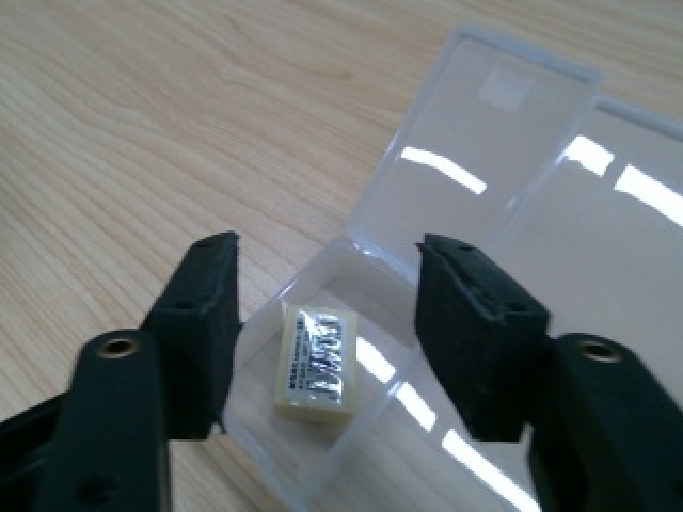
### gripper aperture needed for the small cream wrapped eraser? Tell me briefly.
Somewhere near 2.3cm.

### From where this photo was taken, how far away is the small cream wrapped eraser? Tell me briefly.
Somewhere near 14.1cm.

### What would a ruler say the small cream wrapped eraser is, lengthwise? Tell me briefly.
It's 3.6cm long.

